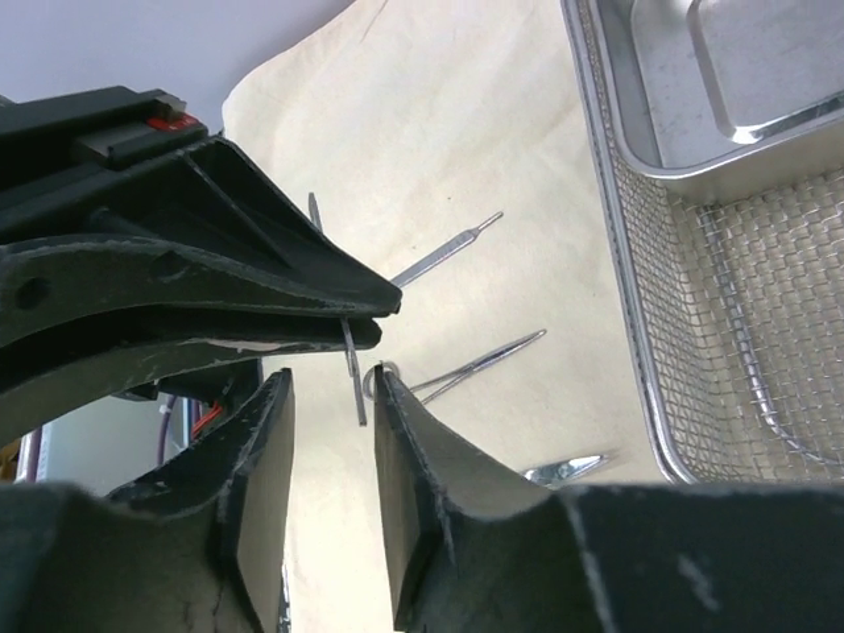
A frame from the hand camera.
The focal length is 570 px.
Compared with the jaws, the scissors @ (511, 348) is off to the right.
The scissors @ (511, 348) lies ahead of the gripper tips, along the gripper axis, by 98 millimetres.
